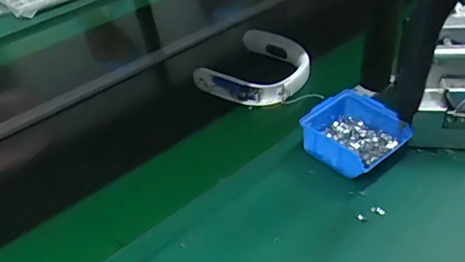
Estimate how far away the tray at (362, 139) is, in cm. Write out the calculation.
Endpoints: (317, 159), (384, 104)
Actual span ≈ 14.2 cm
Span in the image = √((384 − 317)² + (159 − 104)²) = 87 px
Focal length ≈ 440 px
Depth = focal length × actual span / span in the image = 440 × 14.2 / 87 = 71.8 cm
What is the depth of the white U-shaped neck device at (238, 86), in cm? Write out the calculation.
Endpoints: (194, 71), (310, 70)
Actual span ≈ 24.6 cm
Span in the image = √((310 − 194)² + (71 − 70)²) = 116 px
Depth = focal length × actual span / span in the image = 440 × 24.6 / 116 = 93.3 cm
